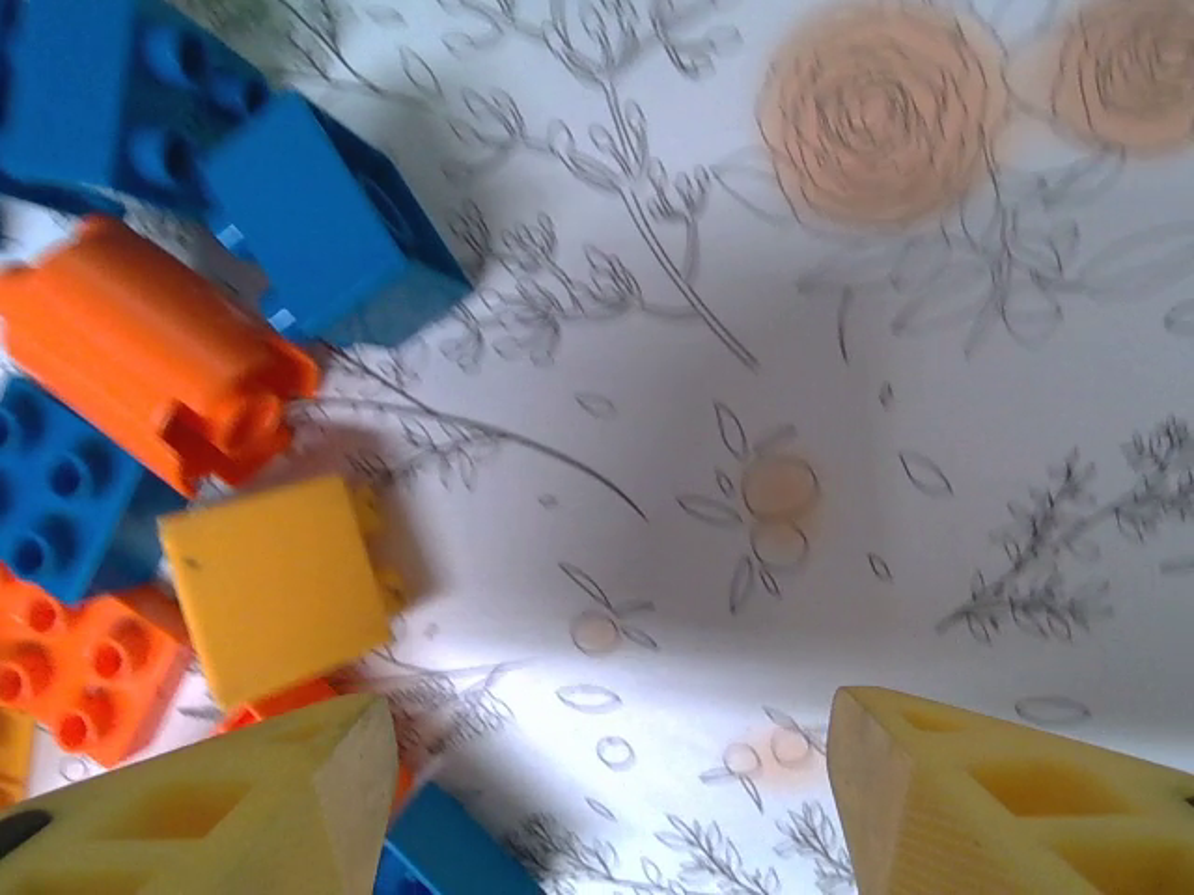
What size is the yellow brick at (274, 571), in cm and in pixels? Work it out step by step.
Actual span ≈ 3.2 cm
Opposite edges: (251, 494), (307, 678)
Span in pixels = √((307 - 251)² + (678 - 494)²) = 192 px
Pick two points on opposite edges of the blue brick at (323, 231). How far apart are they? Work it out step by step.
Actual span ≈ 4.0 cm
Opposite edges: (252, 122), (396, 342)
Span in pixels = √((396 - 252)² + (342 - 122)²) = 263 px
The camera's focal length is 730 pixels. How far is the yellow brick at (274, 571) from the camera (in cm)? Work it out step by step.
Depth = focal length × actual span / span in pixels = 730 × 3.2 / 192 = 12.2 cm
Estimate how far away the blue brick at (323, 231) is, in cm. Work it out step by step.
Depth = focal length × actual span / span in pixels = 730 × 4.0 / 263 = 11.1 cm
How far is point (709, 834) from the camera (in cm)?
13.2
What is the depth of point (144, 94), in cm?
11.2
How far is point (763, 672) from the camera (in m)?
0.13
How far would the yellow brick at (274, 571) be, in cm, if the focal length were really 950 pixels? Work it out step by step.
Depth = focal length × actual span / span in pixels = 950 × 3.2 / 192 = 15.8 cm
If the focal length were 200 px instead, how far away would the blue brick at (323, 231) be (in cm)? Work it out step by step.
Depth = focal length × actual span / span in pixels = 200 × 4.0 / 263 = 3.0 cm
